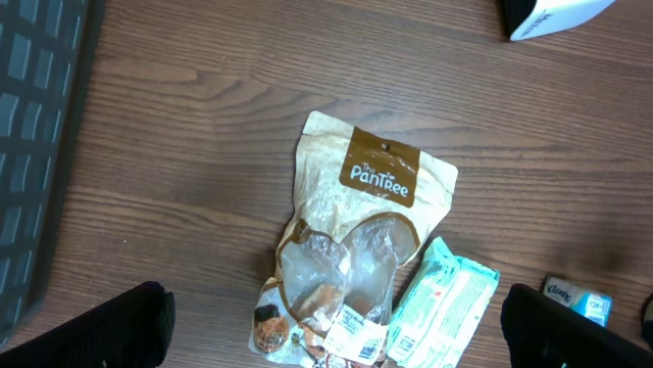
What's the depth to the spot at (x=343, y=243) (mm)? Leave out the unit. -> 283
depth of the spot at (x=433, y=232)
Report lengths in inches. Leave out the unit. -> 12.8
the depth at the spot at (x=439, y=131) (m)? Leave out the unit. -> 0.325
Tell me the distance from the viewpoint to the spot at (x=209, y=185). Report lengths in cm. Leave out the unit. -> 30.7
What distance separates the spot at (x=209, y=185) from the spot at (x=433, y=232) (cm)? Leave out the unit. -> 21.9
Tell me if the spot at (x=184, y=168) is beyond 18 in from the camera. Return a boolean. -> False
